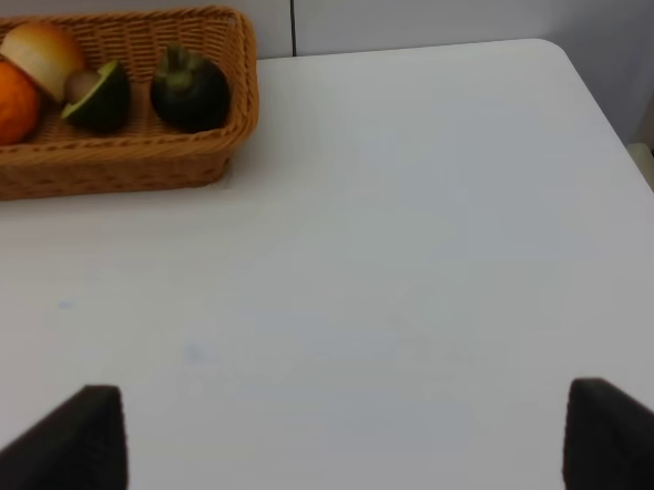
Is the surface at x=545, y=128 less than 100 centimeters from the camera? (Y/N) Y
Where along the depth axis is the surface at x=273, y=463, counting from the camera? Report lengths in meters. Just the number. 0.386
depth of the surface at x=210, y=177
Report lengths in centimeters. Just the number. 53.8
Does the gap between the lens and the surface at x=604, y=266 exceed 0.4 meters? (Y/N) Y
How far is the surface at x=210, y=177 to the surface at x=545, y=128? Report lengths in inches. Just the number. 11.6
